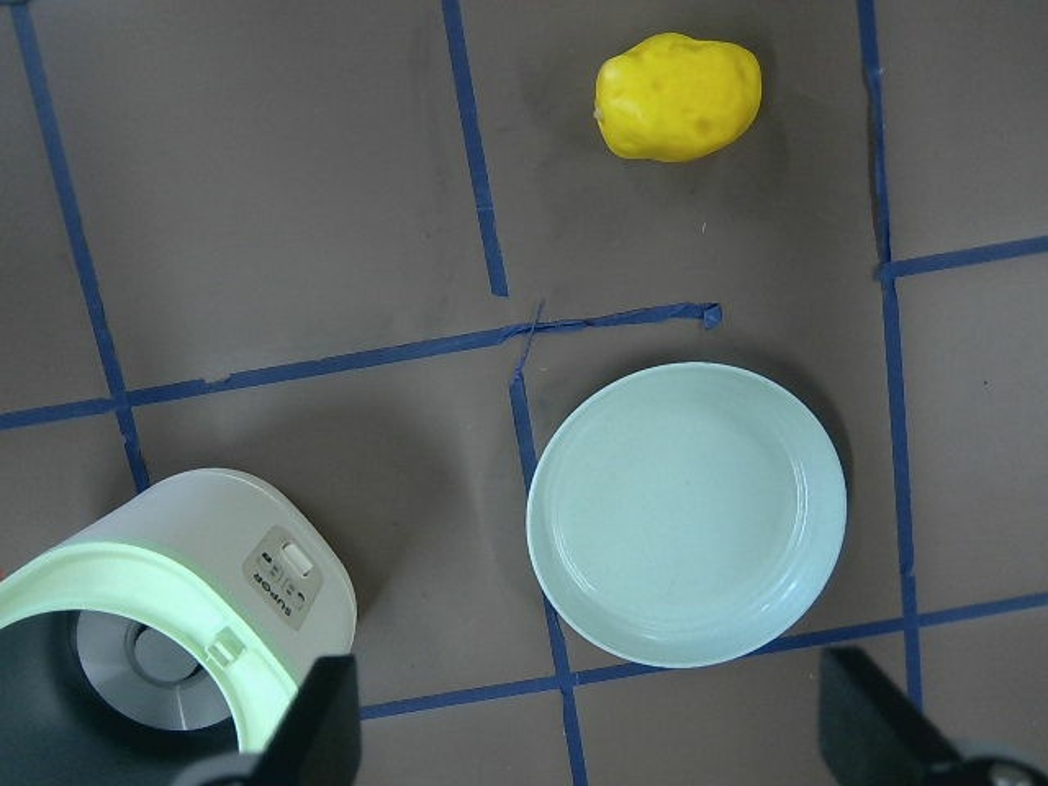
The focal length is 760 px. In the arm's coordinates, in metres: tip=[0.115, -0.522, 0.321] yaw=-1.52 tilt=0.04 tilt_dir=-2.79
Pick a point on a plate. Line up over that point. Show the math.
Plate: pixel (690, 508)
Where the gripper would land: (542, 420)
Offset right in the image: about 0.092 m
Offset up in the image: about -0.057 m
Image right, in the arm's axes = (cos(yaw), sin(yaw)) = (cos(-1.52), sin(-1.52)) = (0.051, -0.999)
Image up, in the arm's axes = (-sin(yaw), cos(yaw)) = (0.999, 0.051)
Move = offset right * image right + offset up * image up = 0.092 * (0.051, -0.999) + (-0.057) * (0.999, 0.051) = (-0.052, -0.095) m
Goal = tip + move = (0.115, -0.522) + (-0.052, -0.095) = (0.063, -0.617) m
Distance to move = sqrt((-0.052)^2 + (-0.095)^2) = 0.108 m
Lined up before the move (within 0.02 m)? 0.108 >= 0.02, so no
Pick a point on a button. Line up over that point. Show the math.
Button: pixel (297, 557)
Where the gripper would land: (542, 420)
Offset right in the image: about -0.136 m
Offset up in the image: about -0.062 m
Image right, in the arm's axes = (cos(yaw), sin(yaw)) = (cos(-1.52), sin(-1.52)) = (0.051, -0.999)
Image up, in the arm's axes = (-sin(yaw), cos(yaw)) = (0.999, 0.051)
Move = offset right * image right + offset up * image up = -0.136 * (0.051, -0.999) + (-0.062) * (0.999, 0.051) = (-0.069, 0.133) m
Goal = tip + move = (0.115, -0.522) + (-0.069, 0.133) = (0.046, -0.389) m
Distance to move = sqrt((-0.069)^2 + 0.133^2) = 0.150 m
Lined up before the move (within 0.02 m)? 0.150 >= 0.02, so no
